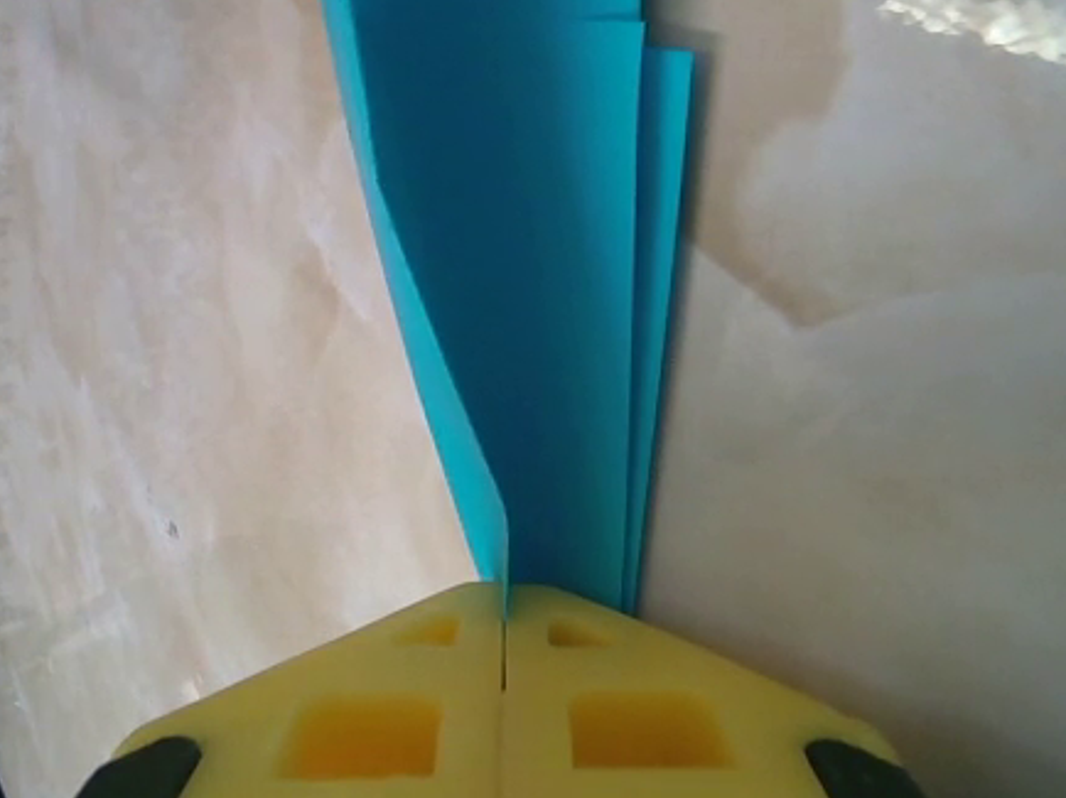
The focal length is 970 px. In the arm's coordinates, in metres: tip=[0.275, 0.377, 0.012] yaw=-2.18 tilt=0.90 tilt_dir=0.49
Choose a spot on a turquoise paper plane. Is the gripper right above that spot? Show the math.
Turquoise paper plane: at (499, 38)
Spot straight below the gripper: (549, 617)
Gap right in the picture ~ 0.005 m, after correcting for the viewing angle (in raw pixels, the point is left of the landing spot)
Gap up in the picture ~ 0.056 m
Picture right, in the arm's axes = (cos(yaw), sin(yaw)) = (cos(-2.18), sin(-2.18)) = (-0.572, -0.820)
Picture up, in the arm's axes = (-sin(yaw), cos(yaw)) = (0.820, -0.572)
Move = gap right * picture right + gap up * picture up = 0.005 * (-0.572, -0.820) + 0.056 * (0.820, -0.572) = (0.043, -0.036) m
Target = tip + move = (0.275, 0.377) + (0.043, -0.036) = (0.318, 0.341) m
Distance to move = sqrt(0.043**2 + (-0.036)**2) = 0.056 m
Lined up (within 0.02 m)? 0.056 >= 0.02, so no
